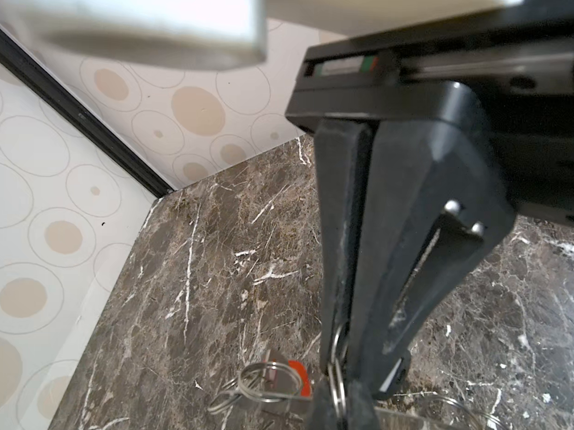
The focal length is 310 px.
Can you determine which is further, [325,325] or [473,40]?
[325,325]

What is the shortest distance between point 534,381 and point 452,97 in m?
0.251

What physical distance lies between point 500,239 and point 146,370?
0.473 meters

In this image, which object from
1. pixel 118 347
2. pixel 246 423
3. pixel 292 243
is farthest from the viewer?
pixel 118 347

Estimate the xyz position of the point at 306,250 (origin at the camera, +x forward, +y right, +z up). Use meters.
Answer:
(0.417, 0.029, -0.046)

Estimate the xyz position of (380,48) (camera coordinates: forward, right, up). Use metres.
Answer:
(0.087, 0.028, 0.045)

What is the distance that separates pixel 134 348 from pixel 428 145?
1.736 ft

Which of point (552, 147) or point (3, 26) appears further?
point (3, 26)

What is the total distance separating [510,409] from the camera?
20.4 centimetres

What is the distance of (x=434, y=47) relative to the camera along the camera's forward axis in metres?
0.076

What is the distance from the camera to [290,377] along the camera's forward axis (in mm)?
322

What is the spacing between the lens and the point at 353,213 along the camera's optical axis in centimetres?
9.0

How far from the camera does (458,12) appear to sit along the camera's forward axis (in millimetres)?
67

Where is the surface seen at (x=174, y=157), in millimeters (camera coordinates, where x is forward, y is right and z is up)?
(776, -251, 123)

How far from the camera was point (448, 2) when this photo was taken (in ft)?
0.202

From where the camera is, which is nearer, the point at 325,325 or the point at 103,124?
the point at 325,325

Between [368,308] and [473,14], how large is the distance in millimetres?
74

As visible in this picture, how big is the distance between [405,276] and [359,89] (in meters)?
0.053

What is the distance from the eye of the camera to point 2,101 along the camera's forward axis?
2.026 ft

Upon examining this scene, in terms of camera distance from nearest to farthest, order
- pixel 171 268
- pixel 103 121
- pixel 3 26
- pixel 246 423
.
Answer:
pixel 246 423 → pixel 171 268 → pixel 3 26 → pixel 103 121

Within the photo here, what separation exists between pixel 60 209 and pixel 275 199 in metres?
0.404

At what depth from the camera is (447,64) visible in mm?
74

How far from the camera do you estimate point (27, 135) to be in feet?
2.083
